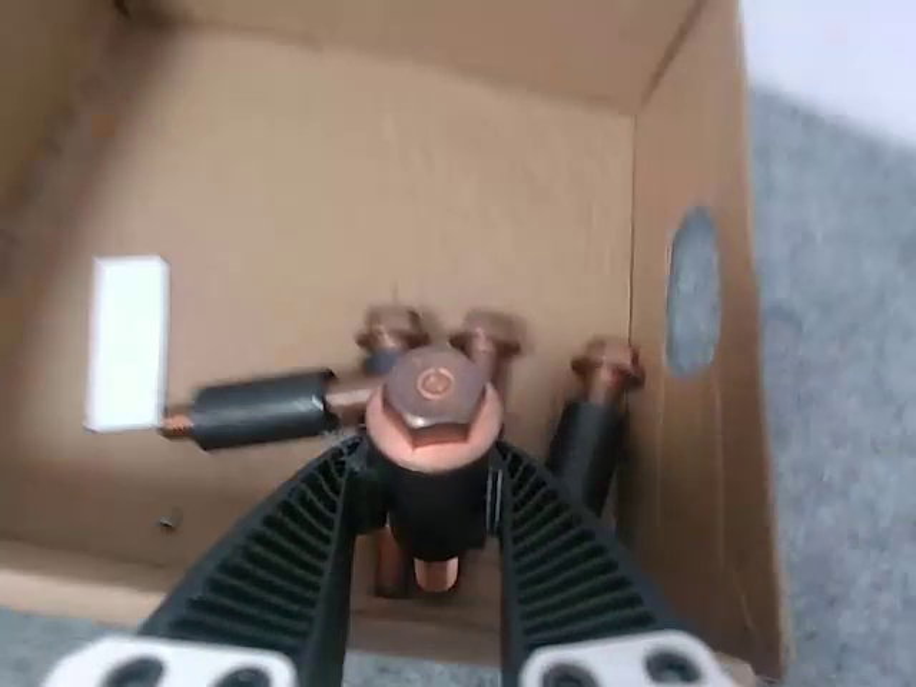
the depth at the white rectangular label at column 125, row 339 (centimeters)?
Estimated at 21 cm.
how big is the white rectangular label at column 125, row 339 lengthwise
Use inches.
Approximately 2 in.
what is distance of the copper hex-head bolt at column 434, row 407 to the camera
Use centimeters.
Roughly 11 cm.
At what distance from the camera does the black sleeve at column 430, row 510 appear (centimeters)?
Around 12 cm.
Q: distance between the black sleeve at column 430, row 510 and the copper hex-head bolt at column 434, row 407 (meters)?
About 0.02 m.
